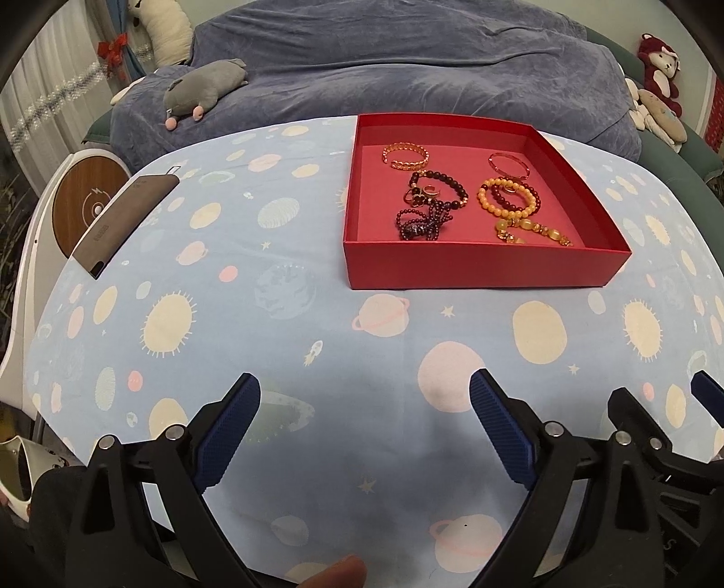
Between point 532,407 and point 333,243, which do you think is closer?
point 532,407

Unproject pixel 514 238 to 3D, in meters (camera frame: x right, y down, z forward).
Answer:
(0.139, -0.051, 0.224)

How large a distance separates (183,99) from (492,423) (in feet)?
3.935

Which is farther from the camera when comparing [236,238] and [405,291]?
[236,238]

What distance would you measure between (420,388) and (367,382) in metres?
0.034

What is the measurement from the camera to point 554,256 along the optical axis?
0.162 m

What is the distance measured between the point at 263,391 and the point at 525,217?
10.76 inches

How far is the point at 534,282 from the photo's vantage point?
0.188 m

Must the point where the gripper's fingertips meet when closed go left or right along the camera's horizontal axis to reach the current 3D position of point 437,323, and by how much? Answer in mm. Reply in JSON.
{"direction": "right", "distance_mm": 52}

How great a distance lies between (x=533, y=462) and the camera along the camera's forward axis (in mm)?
58

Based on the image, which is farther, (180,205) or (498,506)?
(180,205)

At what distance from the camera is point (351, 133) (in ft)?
1.208

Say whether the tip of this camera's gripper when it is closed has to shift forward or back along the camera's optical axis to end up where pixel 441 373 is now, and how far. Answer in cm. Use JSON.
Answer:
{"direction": "forward", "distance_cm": 3.8}

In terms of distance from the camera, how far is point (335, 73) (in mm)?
799

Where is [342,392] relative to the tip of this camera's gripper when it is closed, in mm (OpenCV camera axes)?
(-13, 28, 38)

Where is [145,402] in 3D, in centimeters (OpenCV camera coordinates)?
(-18.0, 9.0, 16.6)

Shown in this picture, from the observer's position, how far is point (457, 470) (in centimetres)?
13.3

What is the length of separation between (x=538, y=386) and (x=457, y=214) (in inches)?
6.68

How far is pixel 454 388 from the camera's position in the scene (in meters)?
0.162

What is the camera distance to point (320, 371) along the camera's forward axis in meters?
0.178

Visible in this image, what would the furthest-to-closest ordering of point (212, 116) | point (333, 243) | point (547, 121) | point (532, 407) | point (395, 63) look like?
point (395, 63), point (212, 116), point (547, 121), point (333, 243), point (532, 407)

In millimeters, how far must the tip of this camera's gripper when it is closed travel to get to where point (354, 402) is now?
47

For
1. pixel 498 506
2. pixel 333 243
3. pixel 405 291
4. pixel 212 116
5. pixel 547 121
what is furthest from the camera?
pixel 212 116

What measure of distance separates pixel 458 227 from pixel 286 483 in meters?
0.242

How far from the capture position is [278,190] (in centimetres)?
29.5

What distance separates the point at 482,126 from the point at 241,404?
389 millimetres

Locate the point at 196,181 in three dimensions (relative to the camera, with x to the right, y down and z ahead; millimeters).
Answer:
(-253, -172, 344)
